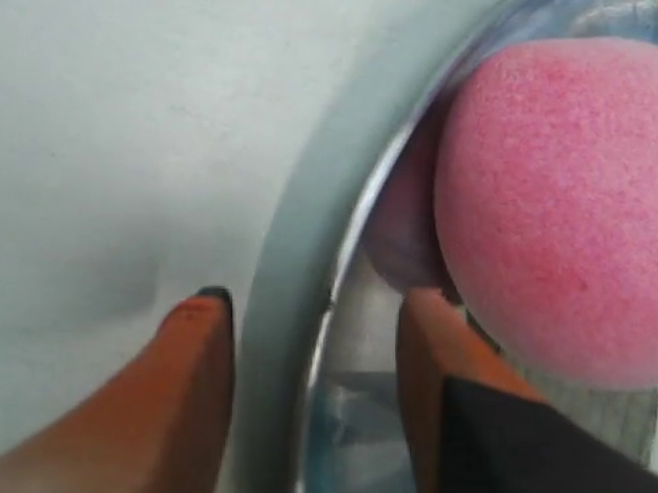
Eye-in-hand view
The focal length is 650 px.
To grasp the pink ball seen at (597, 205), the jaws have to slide right.
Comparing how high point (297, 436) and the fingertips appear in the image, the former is lower.
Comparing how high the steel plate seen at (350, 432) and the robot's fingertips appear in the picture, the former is lower.
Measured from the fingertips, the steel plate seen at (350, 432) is 4 centimeters away.
